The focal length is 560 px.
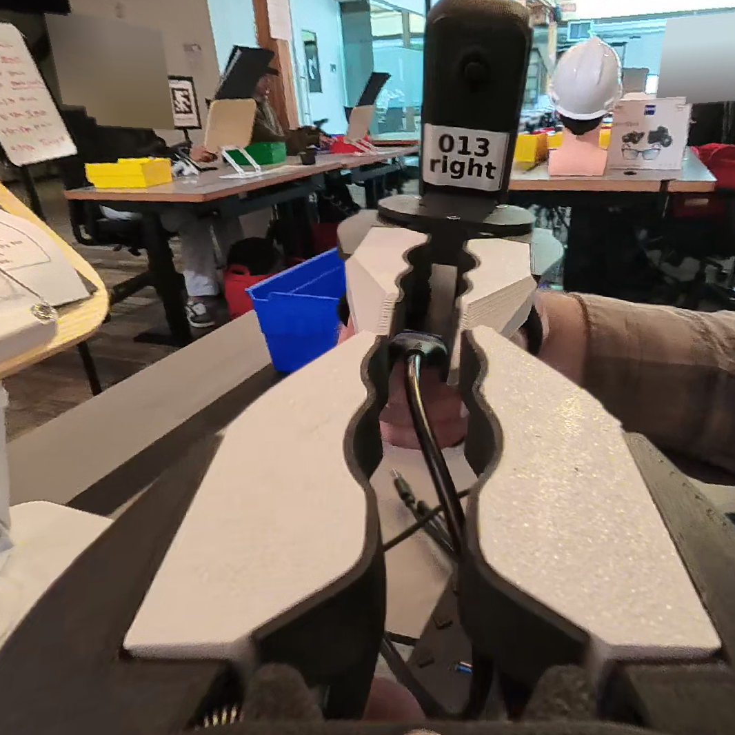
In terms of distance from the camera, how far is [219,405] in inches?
23.89

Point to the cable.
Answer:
[432,445]

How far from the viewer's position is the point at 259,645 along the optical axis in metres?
0.064

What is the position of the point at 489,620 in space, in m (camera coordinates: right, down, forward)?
(0.016, 0.032, 0.069)

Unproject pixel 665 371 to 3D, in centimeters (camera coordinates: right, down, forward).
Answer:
(17.0, 0.3, 30.0)

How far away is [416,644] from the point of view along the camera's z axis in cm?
28.4

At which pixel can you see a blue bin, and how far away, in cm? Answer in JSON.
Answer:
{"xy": [300, 316], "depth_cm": 60.4}

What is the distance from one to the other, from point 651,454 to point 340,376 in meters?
0.058

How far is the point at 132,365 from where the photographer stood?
264.9 cm

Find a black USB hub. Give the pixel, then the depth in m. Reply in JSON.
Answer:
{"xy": [450, 660], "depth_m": 0.268}

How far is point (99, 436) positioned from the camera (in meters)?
0.571

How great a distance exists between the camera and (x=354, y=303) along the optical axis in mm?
176

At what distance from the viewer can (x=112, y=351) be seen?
111.62 inches

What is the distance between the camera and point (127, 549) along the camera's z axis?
0.077 meters
